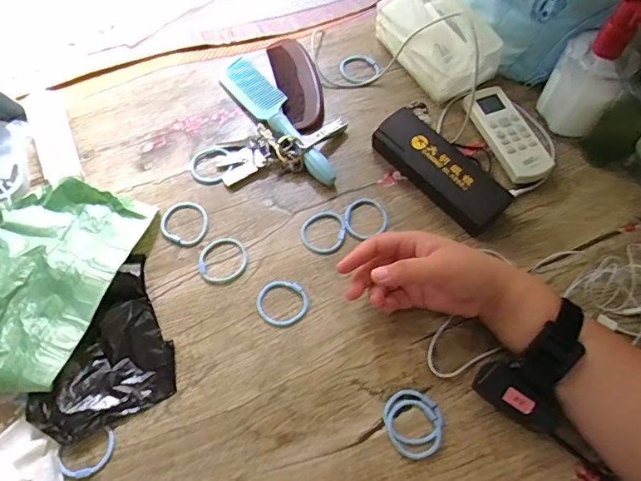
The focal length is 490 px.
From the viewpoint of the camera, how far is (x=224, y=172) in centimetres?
55.3

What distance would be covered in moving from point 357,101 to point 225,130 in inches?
6.45

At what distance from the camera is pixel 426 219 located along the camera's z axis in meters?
0.524

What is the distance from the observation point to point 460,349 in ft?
1.509

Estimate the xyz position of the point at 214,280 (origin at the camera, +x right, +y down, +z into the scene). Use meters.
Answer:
(-0.107, 0.040, 0.497)

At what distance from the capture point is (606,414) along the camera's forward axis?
0.383 metres

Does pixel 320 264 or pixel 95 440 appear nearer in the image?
pixel 95 440

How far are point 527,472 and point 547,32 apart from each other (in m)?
0.448

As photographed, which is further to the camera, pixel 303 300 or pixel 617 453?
pixel 303 300

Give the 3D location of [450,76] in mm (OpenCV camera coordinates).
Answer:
(150, -189, 557)

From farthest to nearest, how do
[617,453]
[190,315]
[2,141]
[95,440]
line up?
[2,141], [190,315], [95,440], [617,453]

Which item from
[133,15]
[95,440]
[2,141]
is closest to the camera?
[95,440]

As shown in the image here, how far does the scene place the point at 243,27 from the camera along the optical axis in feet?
3.012

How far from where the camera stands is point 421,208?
52.9 cm

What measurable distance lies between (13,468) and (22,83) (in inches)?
24.39

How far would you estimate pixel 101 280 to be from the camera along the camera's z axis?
1.524 ft

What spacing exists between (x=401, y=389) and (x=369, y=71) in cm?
39.2

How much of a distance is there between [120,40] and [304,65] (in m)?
0.420

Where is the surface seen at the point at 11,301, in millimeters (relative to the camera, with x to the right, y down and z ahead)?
(-282, 56, 456)

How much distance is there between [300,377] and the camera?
0.450 meters

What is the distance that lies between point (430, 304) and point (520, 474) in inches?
6.38

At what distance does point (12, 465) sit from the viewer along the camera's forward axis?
1.379 ft

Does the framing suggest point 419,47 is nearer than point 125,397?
No
